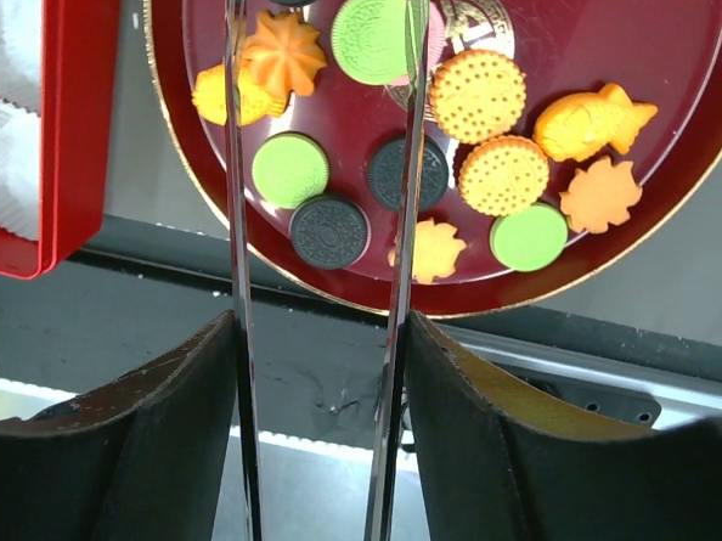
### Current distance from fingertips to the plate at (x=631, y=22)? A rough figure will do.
Around 229 millimetres to the plate.

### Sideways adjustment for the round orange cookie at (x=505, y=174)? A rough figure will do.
Estimate: 98 millimetres right.

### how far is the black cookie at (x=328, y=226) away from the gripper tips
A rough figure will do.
That's about 132 millimetres.

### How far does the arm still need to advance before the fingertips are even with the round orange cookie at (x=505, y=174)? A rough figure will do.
Roughly 119 millimetres.

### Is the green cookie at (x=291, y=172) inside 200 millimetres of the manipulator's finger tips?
Yes

